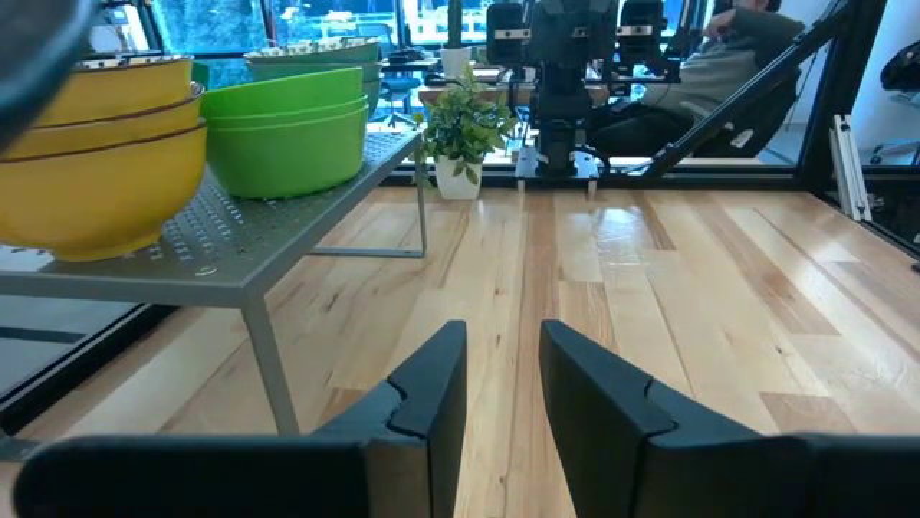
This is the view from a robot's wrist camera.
Is the gripper going to be short of the plain green bowl @ (x=282, y=160) even after moving 30 cm in the direction it points? Format: JSON
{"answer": false}
I need to line up with the plain green bowl @ (x=282, y=160). How far sideways in cm? Format: JSON Use signs: + is right.
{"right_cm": -11.7}
Give the end-effector-frame move to the top yellow bowl @ (x=112, y=87), all three parts. Answer in cm. Format: JSON Count right and up and forward as positive.
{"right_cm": -14.6, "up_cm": 5.9, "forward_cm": 9.4}
